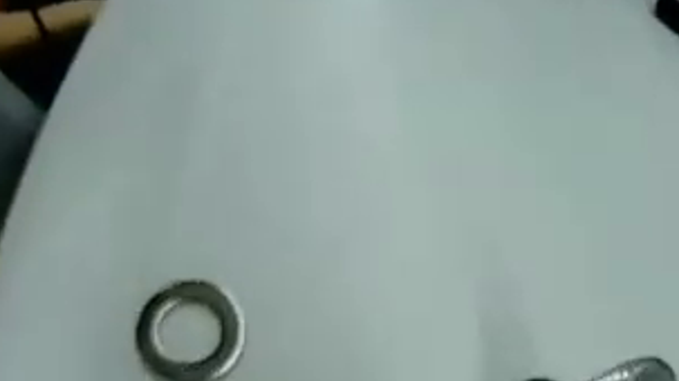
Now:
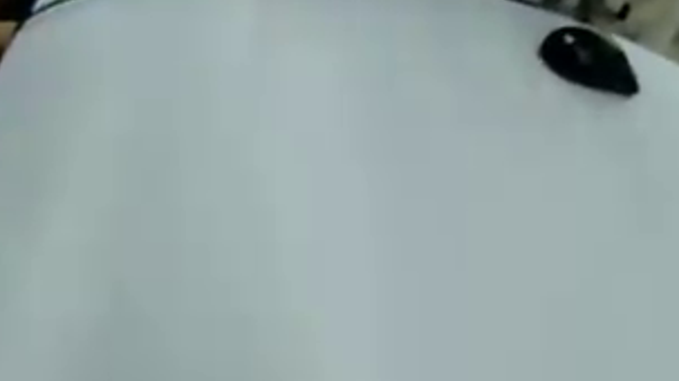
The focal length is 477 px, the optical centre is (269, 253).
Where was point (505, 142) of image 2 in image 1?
[650, 92]
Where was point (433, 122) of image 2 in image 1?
[586, 68]
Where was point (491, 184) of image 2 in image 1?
[652, 131]
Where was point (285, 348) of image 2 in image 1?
[506, 299]
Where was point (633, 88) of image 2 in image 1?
out of view
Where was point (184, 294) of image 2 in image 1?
[379, 239]
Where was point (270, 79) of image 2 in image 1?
[418, 19]
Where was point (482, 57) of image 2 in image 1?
[607, 13]
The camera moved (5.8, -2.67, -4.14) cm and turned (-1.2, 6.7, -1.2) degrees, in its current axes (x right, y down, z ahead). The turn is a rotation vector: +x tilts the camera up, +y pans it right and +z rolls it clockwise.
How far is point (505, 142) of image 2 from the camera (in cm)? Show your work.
In image 1: (650, 92)
Lens distortion: too large to triangulate
Estimated depth ≈ 27.6 cm
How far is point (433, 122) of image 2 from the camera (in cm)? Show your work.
In image 1: (586, 68)
Lens distortion: too large to triangulate
Estimated depth ≈ 27.7 cm
